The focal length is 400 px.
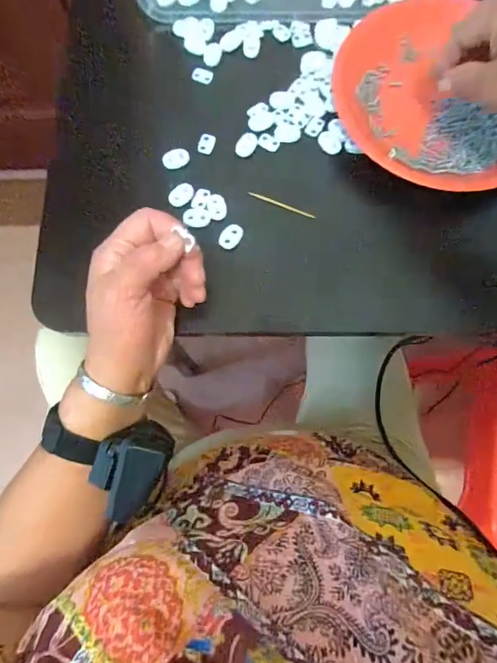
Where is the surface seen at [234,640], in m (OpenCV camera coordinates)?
(-0.006, 0.135, 0.176)

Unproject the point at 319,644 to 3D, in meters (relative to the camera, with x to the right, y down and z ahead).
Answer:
(0.031, 0.137, 0.177)

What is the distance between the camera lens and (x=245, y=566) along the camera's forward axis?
0.212 m

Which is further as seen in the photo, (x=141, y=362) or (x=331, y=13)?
(x=331, y=13)

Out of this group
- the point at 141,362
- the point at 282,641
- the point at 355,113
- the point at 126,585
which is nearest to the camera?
the point at 282,641

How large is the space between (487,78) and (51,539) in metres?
0.445

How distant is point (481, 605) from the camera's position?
7.23 inches

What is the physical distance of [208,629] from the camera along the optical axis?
184 mm

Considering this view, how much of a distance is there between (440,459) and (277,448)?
0.432 metres

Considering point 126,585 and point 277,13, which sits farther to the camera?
point 277,13

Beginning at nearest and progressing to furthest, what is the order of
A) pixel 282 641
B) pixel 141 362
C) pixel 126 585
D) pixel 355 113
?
pixel 282 641 < pixel 126 585 < pixel 141 362 < pixel 355 113

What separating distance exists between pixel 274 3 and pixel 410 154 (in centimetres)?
20.3

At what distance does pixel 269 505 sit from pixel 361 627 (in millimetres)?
99

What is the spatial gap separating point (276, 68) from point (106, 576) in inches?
16.66

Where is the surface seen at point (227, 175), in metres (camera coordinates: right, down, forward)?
(-0.019, -0.139, 0.359)

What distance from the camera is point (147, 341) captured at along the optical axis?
0.271 metres

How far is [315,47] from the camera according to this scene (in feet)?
1.262

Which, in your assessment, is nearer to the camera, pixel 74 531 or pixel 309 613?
pixel 309 613

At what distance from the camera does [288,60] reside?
381 millimetres

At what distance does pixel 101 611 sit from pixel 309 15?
497mm

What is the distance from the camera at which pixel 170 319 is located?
0.309 meters

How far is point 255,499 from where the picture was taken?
0.911 feet

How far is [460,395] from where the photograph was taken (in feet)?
2.156
